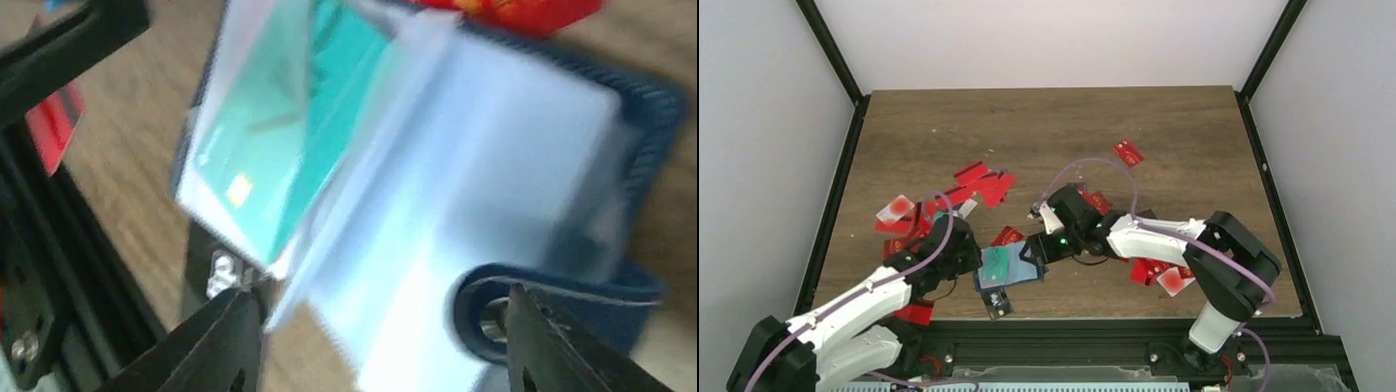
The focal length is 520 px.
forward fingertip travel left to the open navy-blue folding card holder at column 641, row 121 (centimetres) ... 3.7
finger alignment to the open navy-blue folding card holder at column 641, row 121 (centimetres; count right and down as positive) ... [+5.9, -2.4]
